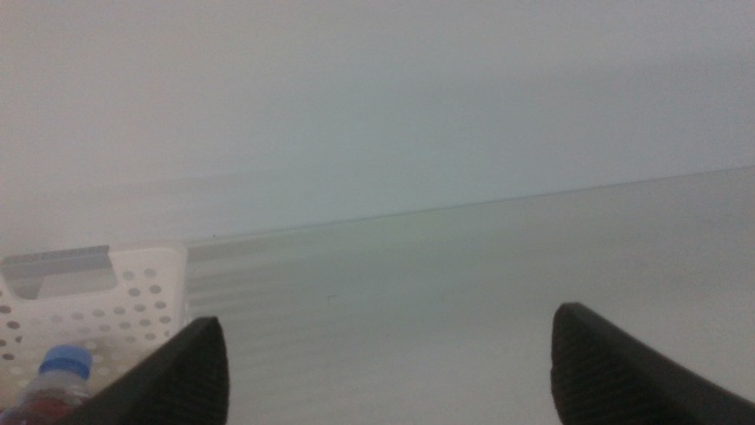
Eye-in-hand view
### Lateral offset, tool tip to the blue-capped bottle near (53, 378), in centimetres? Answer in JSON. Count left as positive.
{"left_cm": 23.3}

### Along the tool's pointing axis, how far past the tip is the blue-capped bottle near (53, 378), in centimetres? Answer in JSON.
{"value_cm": 21.4}

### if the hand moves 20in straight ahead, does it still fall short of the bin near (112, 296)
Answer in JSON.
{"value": false}

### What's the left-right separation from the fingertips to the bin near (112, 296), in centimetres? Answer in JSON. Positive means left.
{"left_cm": 20.3}

